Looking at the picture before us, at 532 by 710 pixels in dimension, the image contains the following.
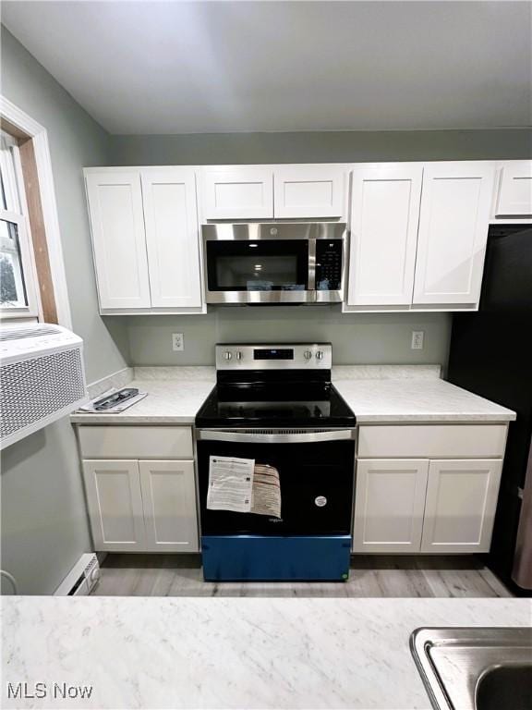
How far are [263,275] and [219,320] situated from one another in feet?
1.87

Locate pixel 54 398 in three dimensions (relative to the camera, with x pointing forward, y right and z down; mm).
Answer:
(1057, -765, 159)

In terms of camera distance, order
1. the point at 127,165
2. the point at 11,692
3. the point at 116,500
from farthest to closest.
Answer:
1. the point at 127,165
2. the point at 116,500
3. the point at 11,692

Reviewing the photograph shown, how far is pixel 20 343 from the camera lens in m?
1.01

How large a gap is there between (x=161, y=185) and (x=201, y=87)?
1.65 ft

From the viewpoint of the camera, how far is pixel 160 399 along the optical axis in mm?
1722

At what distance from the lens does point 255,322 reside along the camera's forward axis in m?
2.05

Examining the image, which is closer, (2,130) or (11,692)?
(11,692)

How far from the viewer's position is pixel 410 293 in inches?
68.6

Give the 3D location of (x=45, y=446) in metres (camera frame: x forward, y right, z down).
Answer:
(1.34, -1.01, 0.42)

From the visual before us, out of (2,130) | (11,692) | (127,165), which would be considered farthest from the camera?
(127,165)

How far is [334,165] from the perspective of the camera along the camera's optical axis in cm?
162

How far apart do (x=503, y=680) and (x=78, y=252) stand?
211 centimetres

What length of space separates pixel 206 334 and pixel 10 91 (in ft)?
4.65

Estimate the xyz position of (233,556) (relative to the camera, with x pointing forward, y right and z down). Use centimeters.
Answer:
(156, -18, 108)

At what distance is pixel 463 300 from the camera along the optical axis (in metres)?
1.73

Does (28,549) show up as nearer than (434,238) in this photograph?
Yes

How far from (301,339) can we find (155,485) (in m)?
1.28

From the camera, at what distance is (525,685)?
1.62 ft

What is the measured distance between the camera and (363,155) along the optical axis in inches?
73.5

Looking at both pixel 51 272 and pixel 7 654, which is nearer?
pixel 7 654

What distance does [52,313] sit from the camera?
4.67ft

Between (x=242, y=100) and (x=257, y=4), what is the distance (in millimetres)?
531
